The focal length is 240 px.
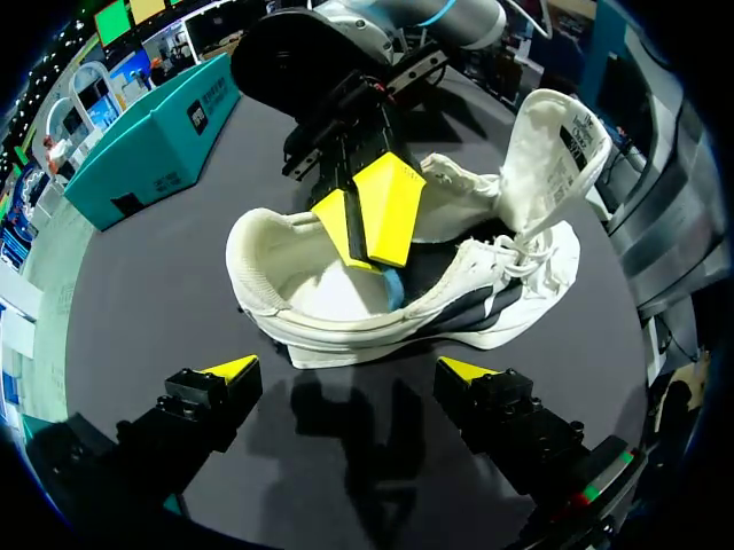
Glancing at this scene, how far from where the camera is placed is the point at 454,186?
127 mm

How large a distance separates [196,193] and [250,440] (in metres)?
0.319

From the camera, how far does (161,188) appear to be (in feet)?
0.870

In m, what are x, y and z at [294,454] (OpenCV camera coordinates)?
(-0.052, 0.142, 0.148)

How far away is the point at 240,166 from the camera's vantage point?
0.293 metres

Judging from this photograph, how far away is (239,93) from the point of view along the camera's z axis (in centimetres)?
42.3

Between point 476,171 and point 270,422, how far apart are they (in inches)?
13.93

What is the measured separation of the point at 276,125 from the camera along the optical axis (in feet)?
1.110

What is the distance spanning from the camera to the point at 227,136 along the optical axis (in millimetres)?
341

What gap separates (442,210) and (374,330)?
0.089 m

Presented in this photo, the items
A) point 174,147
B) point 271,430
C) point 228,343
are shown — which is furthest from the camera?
point 174,147

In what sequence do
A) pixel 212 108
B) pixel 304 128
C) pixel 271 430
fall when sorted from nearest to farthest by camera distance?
pixel 304 128, pixel 271 430, pixel 212 108

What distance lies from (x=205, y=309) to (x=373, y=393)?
174 millimetres

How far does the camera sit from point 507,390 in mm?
61

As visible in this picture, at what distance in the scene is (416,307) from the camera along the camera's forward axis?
10.4 cm

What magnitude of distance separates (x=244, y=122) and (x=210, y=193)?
20.1 centimetres

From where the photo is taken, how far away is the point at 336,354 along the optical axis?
0.163m

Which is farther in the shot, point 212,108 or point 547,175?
point 212,108

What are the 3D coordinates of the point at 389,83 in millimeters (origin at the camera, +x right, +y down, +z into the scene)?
(16, -100, 97)

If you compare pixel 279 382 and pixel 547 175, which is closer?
pixel 547 175

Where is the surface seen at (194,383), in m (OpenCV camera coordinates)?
(-0.054, 0.036, 0.060)

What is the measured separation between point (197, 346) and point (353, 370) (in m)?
0.150
